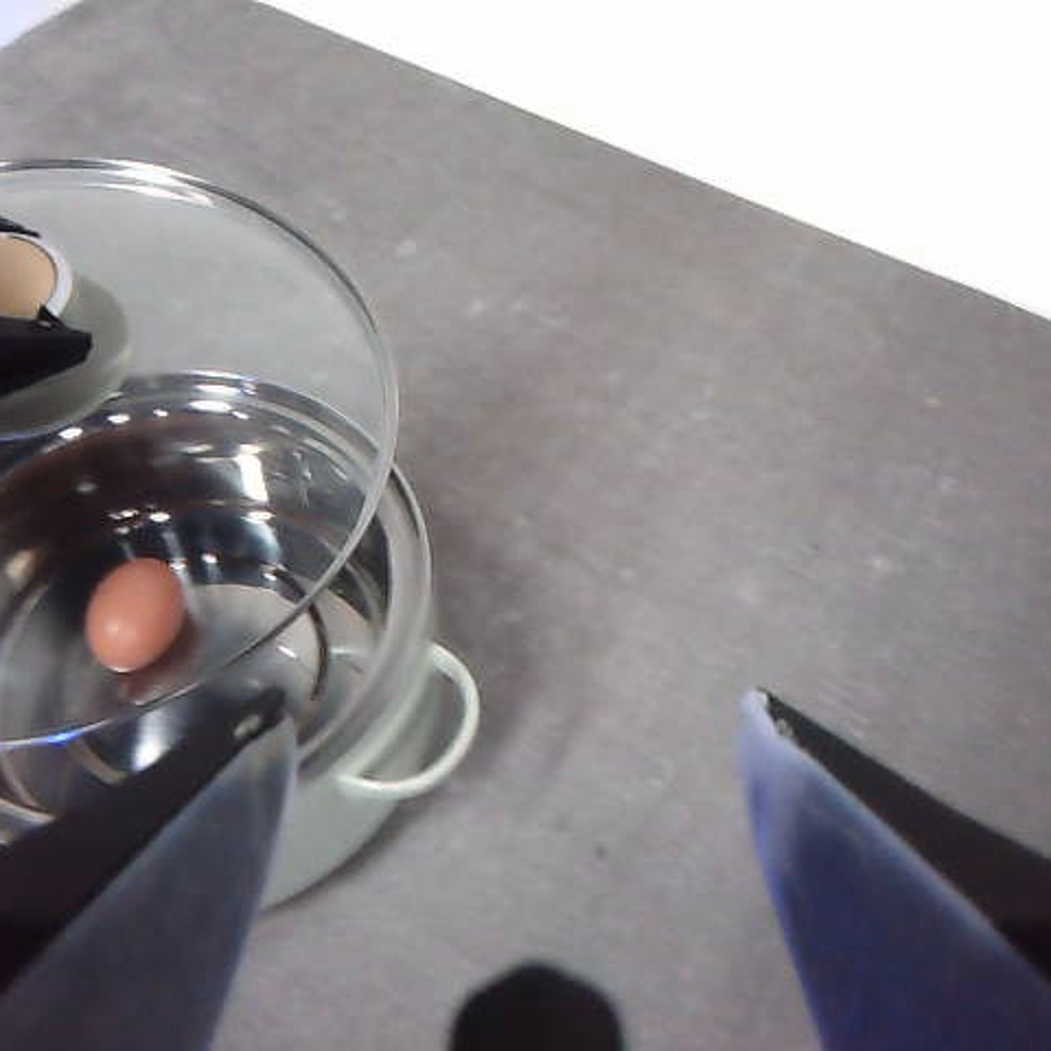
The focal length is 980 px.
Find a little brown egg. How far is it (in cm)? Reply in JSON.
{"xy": [139, 616], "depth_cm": 46.2}
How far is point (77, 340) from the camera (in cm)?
27.6
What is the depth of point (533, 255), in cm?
74.2
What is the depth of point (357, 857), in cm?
49.6
